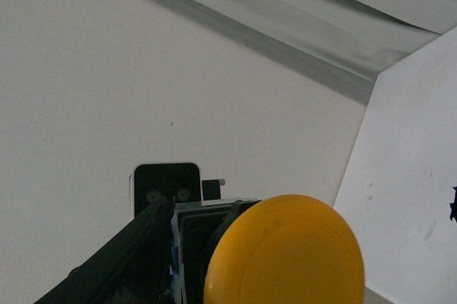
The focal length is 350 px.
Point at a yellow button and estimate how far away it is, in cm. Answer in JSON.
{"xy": [285, 264], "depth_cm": 7.0}
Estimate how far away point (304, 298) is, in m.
0.070
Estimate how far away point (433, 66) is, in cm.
63.9
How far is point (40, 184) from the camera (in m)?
0.719
